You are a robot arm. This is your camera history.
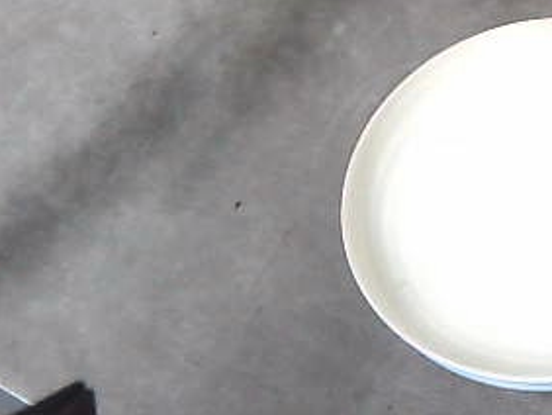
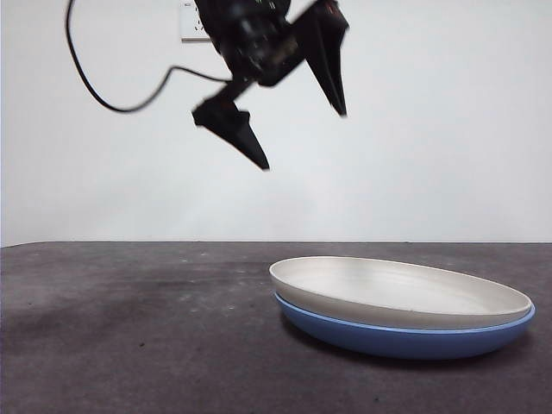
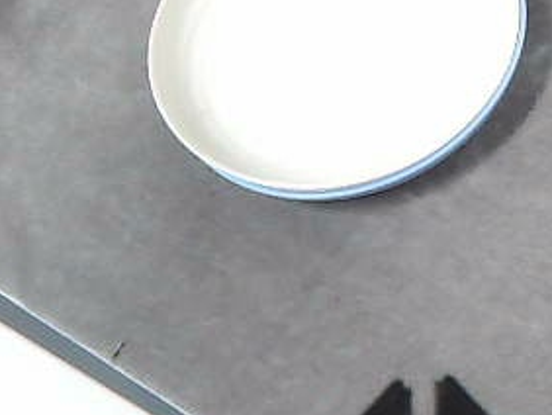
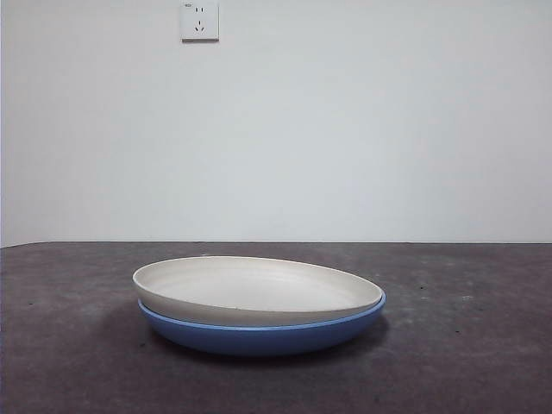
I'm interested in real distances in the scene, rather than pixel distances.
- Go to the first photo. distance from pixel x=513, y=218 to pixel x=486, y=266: 3.0 cm.
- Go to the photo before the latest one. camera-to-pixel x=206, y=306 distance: 45.9 cm.
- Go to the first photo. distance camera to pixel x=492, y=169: 45.6 cm.
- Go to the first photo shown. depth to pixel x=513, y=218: 43.8 cm.
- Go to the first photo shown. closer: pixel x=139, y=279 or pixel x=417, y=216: Pixel x=417, y=216.
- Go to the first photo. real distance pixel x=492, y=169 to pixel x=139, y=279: 21.9 cm.
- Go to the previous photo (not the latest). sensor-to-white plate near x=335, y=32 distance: 49.4 cm.
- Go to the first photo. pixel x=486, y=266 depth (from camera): 43.1 cm.
